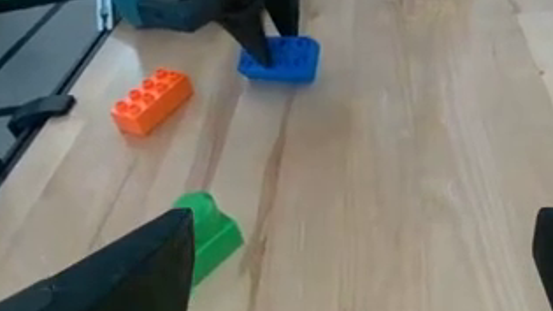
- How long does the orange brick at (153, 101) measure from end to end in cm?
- 6.7 cm
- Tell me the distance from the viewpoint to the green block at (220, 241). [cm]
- 31.9 cm
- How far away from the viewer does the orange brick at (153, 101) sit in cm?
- 44.5 cm
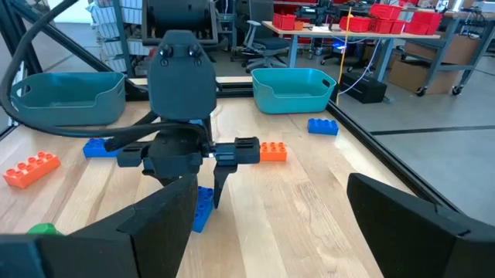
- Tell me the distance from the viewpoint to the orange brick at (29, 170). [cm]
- 37.1 cm
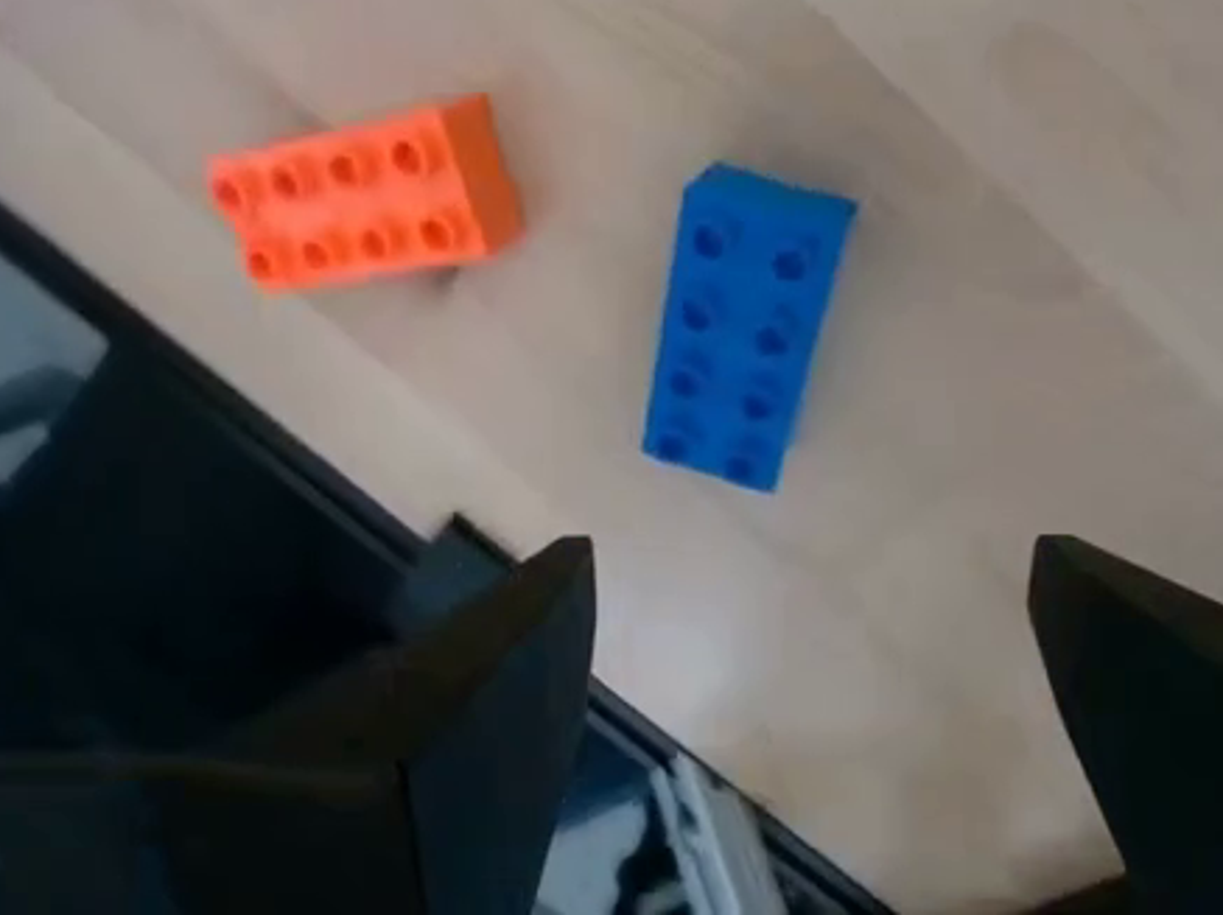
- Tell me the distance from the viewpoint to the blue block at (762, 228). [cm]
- 17.2 cm
